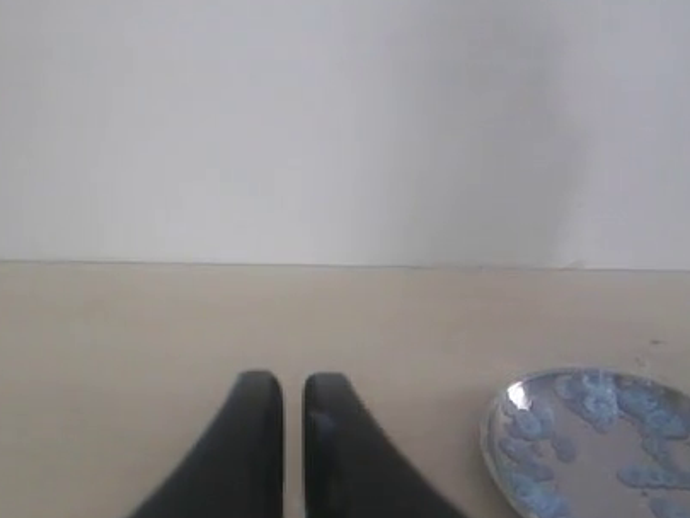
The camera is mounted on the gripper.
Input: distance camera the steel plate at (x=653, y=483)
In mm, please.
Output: around 532 millimetres
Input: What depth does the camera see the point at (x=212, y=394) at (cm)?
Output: around 56.9 centimetres
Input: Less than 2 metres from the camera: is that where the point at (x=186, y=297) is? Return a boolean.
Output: true
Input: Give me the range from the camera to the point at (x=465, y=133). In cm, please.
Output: around 69.4 centimetres
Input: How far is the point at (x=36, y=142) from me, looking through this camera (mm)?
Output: around 643 millimetres
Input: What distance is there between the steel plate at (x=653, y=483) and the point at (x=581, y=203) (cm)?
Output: around 28.4 centimetres
